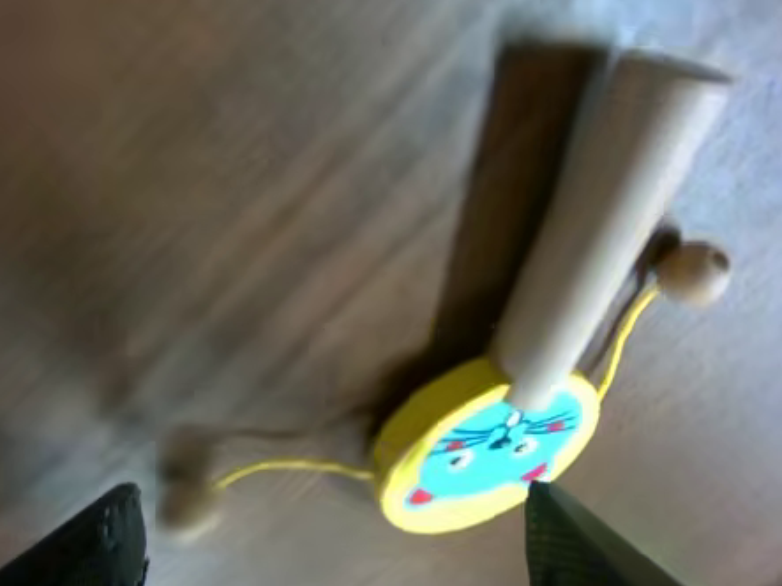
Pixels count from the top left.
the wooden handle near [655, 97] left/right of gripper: Right.
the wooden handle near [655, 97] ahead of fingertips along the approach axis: 0.7 centimeters.
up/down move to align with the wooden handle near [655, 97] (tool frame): 6.5 centimeters up.
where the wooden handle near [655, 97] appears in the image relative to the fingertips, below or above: Above.
